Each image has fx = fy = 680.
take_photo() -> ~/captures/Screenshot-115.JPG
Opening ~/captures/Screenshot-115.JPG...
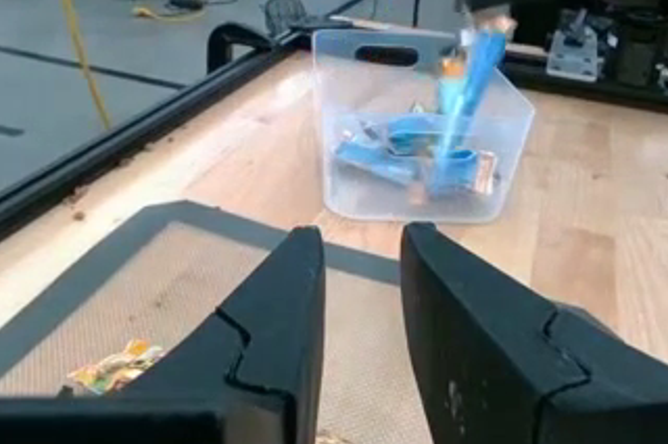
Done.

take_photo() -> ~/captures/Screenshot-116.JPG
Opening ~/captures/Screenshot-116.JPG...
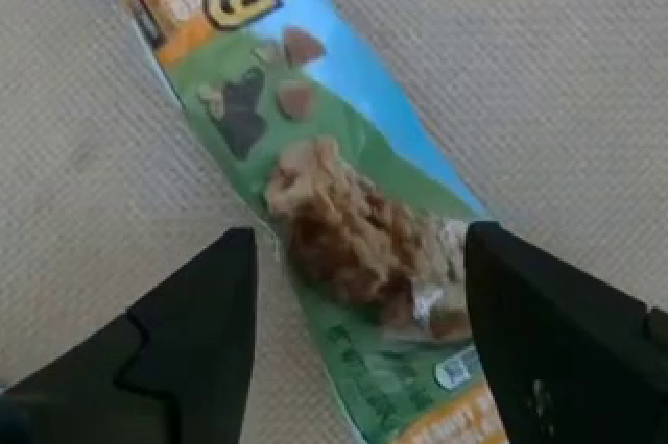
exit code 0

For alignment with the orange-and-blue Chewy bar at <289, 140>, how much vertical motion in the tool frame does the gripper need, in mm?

up: 14 mm

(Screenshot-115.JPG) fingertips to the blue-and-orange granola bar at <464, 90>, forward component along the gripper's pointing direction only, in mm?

350 mm

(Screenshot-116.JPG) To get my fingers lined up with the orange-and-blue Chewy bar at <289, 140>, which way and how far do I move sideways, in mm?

left: 11 mm

